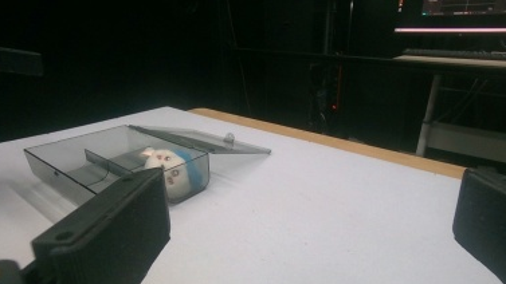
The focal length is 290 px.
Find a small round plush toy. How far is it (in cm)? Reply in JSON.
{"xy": [173, 161], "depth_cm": 32.6}
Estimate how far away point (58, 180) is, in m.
0.30
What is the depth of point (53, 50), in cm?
77.8
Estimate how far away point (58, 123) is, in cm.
82.6
